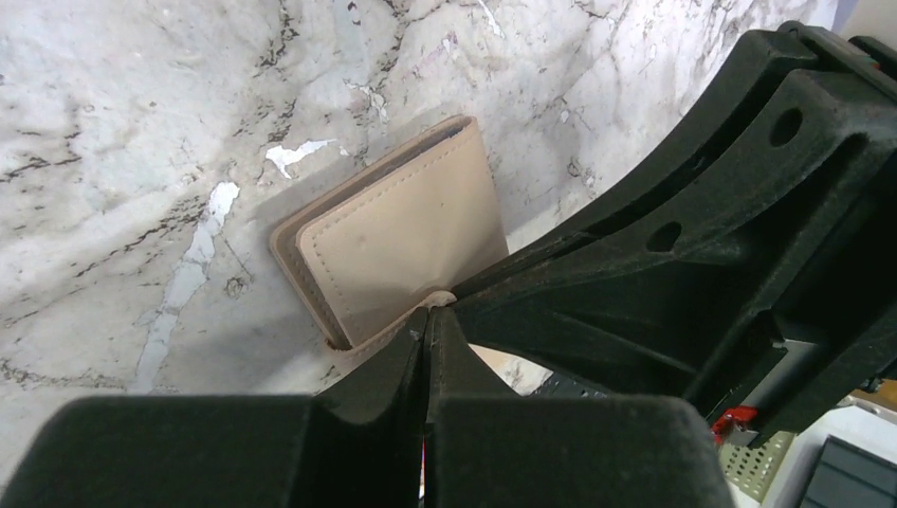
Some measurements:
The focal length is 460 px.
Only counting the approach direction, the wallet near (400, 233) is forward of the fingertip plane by 1.5 centimeters.
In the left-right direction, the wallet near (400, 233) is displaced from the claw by 0.9 centimeters left.
